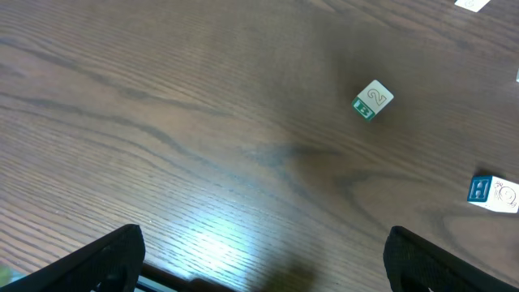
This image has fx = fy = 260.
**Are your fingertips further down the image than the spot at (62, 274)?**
no

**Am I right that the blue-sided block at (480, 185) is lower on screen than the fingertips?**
no

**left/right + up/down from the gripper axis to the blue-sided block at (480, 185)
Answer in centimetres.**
right: 24.2; down: 9.3

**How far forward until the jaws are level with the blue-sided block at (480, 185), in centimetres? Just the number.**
16.9

